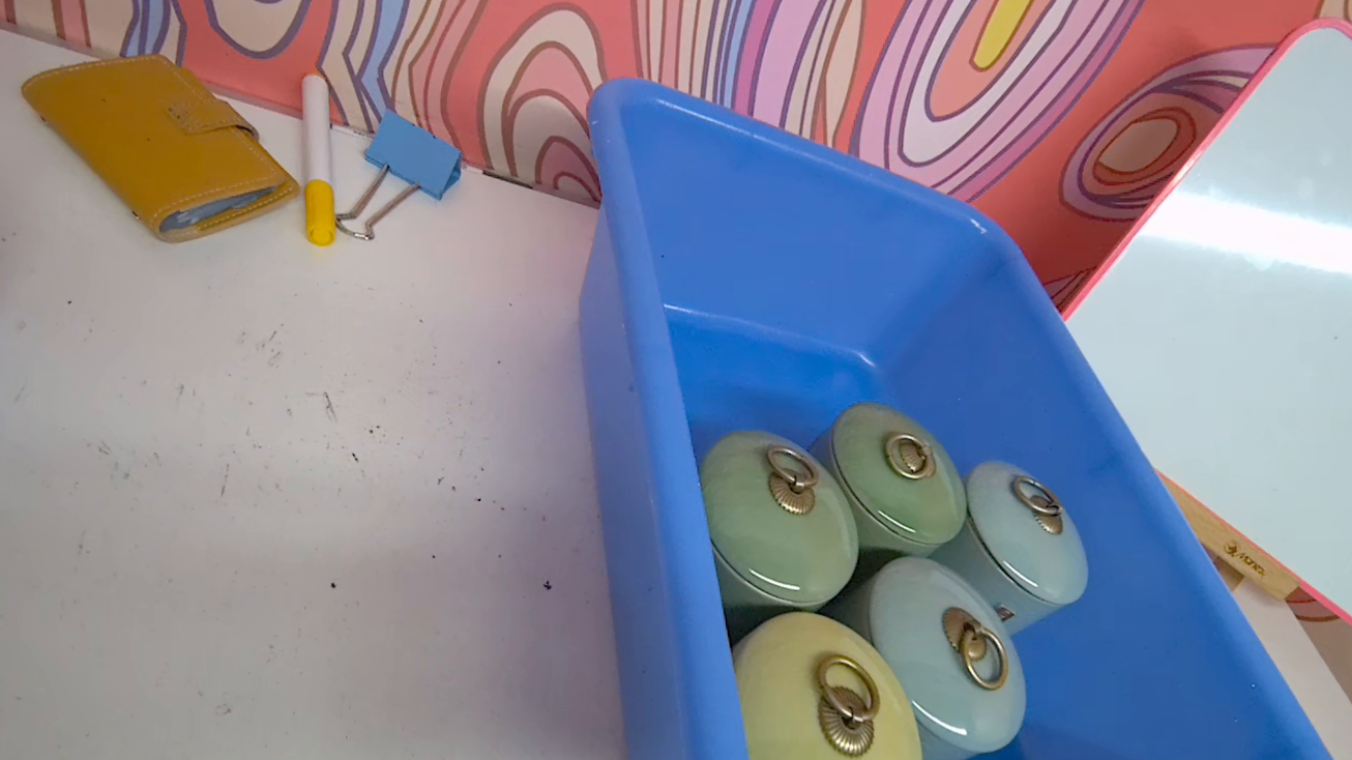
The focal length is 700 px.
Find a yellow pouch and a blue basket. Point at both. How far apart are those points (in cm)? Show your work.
Yellow pouch: pixel (133, 111), depth ≈ 35.4 cm
Blue basket: pixel (795, 288), depth ≈ 48.4 cm
Offset across the image ≈ 36.5 cm
Depth offset = 48.4 - 35.4 = 13.0 cm
Straight-line distance = sqrt(offset across the image^2 + depth offset^2) = sqrt(36.5^2 + 13.0^2) = 38.7 cm
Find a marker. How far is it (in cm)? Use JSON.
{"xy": [319, 201], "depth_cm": 38.4}
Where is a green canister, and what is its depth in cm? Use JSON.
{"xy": [782, 525], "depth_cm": 28.3}
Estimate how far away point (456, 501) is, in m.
0.334
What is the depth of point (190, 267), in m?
0.343
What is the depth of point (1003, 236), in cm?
47.4
